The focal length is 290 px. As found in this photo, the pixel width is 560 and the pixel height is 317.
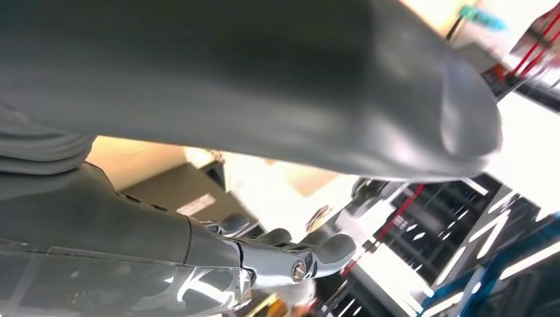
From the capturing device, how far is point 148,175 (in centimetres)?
57.5

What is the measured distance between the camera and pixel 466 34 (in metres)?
1.278

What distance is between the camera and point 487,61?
4.039 feet

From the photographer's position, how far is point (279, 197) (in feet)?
2.008

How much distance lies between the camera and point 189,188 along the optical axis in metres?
0.546

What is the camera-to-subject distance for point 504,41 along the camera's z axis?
1.220 meters

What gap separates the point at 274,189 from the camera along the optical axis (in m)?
0.616

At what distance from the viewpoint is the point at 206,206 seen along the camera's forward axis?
50.6 cm

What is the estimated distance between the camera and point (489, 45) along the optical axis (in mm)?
1259
